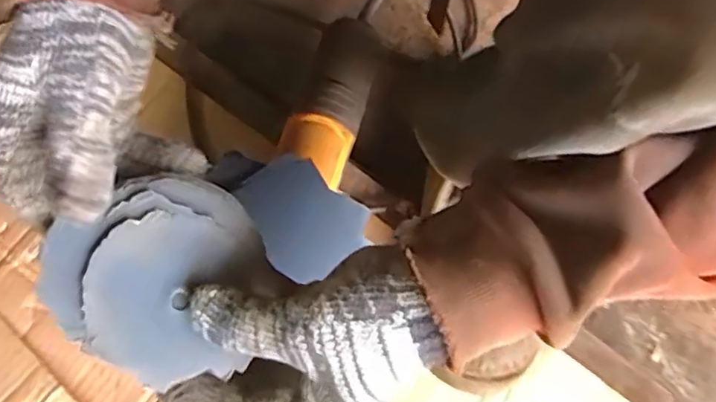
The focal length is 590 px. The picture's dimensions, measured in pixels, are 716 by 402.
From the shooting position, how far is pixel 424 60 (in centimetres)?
61.1

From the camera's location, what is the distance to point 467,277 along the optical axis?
0.274 m

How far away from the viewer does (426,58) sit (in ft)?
2.009

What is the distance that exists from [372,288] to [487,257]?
0.055 metres

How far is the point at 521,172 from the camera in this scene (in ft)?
0.942

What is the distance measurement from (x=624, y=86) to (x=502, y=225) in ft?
0.294

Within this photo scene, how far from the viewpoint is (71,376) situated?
46.0 centimetres

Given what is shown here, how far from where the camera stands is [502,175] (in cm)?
29.4

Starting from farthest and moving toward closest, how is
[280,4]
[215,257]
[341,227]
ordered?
[280,4], [341,227], [215,257]

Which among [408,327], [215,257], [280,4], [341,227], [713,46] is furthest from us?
[280,4]

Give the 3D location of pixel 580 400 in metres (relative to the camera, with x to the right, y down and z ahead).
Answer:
(0.181, 0.165, 0.503)

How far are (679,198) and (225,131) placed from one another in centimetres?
38.0

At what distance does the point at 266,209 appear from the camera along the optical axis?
0.427m

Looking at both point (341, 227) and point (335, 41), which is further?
point (335, 41)

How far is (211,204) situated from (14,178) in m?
0.102

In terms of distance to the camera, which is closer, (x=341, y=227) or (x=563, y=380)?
(x=341, y=227)

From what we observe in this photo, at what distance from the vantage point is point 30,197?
0.979 feet

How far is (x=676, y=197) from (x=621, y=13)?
9.8cm

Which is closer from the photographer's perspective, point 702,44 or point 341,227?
point 702,44

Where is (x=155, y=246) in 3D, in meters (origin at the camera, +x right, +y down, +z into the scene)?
(-0.108, 0.024, 0.307)

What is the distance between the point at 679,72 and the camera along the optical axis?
0.181 m

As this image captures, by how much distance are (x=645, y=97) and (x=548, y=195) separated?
8.4 centimetres

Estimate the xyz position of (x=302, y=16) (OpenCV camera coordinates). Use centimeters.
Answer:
(-6.0, -19.3, 62.4)
